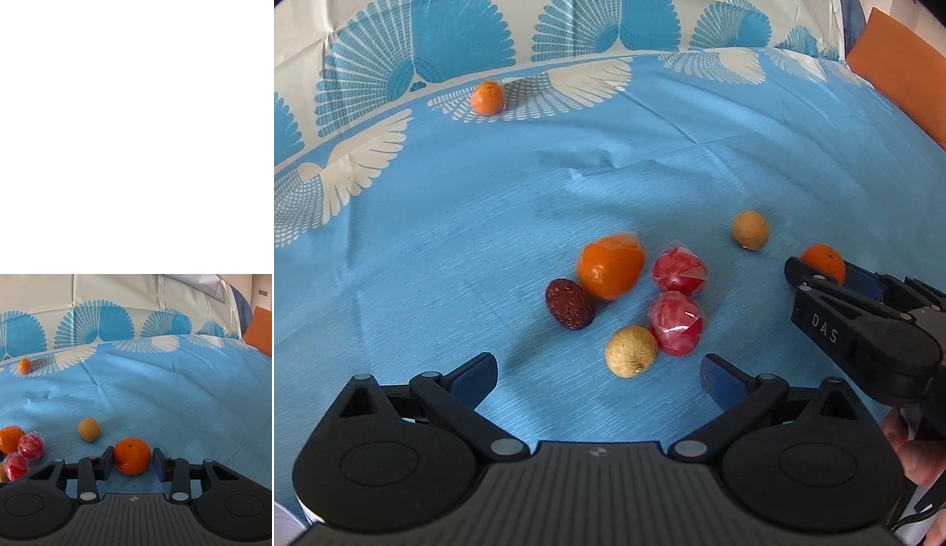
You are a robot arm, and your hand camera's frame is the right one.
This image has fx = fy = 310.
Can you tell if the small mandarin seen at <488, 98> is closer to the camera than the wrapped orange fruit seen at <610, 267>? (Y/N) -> N
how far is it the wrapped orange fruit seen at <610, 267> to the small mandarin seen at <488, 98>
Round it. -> Close to 24 centimetres.
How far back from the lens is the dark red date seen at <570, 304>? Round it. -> Estimated at 17 centimetres.
